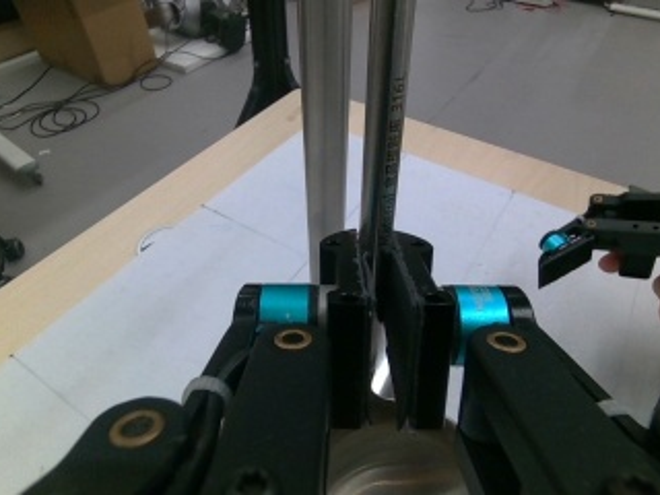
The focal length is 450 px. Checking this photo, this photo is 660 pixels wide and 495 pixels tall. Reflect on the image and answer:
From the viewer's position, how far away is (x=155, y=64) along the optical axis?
2.096 meters

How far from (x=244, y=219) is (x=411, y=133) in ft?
0.863

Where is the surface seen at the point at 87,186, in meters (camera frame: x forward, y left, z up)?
(1.493, 0.814, 0.204)

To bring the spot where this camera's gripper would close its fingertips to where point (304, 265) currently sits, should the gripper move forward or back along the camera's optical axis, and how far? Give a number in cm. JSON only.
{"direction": "forward", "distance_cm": 28.3}

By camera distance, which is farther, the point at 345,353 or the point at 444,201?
the point at 444,201

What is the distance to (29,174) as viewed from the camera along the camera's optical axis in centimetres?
146.4

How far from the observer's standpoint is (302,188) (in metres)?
0.470

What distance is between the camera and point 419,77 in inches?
80.92

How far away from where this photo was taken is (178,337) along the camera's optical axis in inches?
13.45

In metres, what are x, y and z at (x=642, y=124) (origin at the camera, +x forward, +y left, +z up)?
(1.796, -1.259, 0.495)

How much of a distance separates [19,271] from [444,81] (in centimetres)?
179.8

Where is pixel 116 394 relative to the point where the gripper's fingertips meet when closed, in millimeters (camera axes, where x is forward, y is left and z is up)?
(194, 157, -95)

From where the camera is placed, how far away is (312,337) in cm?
7.0

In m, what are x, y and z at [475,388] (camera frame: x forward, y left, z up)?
(0.068, -0.022, -0.022)

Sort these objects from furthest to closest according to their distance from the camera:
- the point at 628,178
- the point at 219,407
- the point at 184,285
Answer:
1. the point at 628,178
2. the point at 184,285
3. the point at 219,407

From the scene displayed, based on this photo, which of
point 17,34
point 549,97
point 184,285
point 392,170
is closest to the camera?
point 392,170

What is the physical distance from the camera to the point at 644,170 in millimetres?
1575

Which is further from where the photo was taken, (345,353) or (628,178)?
(628,178)

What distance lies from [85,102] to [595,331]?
2090 millimetres

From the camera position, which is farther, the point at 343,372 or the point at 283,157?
the point at 283,157

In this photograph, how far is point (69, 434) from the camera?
0.948 ft

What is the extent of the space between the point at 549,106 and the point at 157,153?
1598mm

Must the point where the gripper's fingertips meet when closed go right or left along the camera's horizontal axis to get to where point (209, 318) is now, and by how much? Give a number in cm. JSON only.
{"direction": "left", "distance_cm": 10.5}

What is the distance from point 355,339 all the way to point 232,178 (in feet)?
1.465

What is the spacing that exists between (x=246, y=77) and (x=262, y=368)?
2.173m

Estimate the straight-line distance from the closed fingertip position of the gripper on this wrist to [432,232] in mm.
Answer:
324

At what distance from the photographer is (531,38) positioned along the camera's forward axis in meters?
2.404
